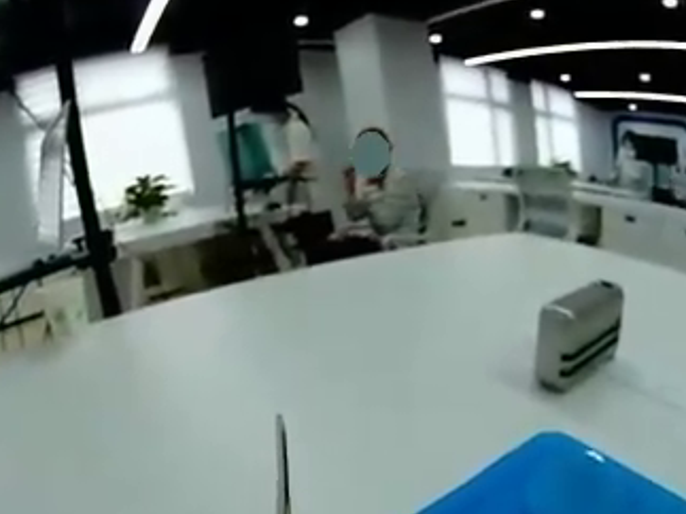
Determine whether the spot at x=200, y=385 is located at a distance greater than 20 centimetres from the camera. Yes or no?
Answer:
yes
